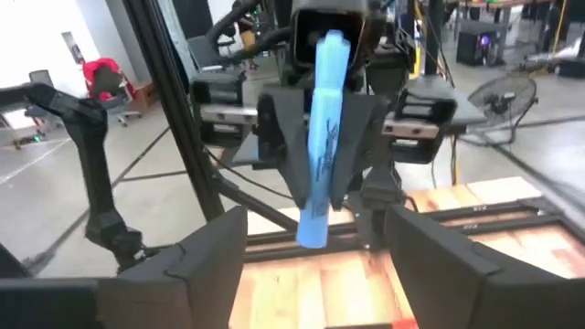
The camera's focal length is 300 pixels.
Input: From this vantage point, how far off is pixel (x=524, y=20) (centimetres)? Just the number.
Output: 437.2
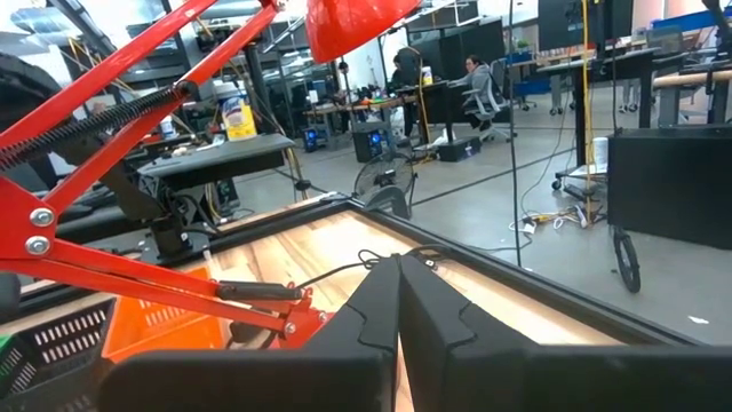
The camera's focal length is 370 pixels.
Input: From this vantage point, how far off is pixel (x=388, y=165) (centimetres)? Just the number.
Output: 309.5
